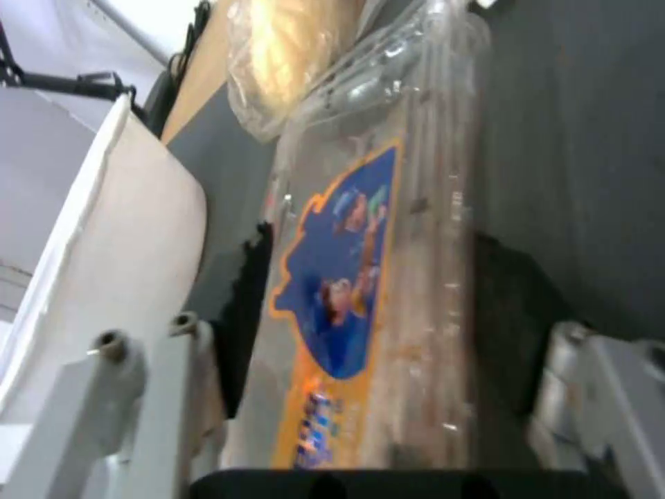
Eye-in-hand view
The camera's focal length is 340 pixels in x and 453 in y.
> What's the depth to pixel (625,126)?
103 mm
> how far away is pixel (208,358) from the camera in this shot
84 mm
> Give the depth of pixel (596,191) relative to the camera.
102 mm
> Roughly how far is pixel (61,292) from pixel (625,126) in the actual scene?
294 mm
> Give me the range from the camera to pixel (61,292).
217 mm
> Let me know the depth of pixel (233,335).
95 mm
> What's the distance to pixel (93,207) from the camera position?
238 mm
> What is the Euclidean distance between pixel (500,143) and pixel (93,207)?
259 mm
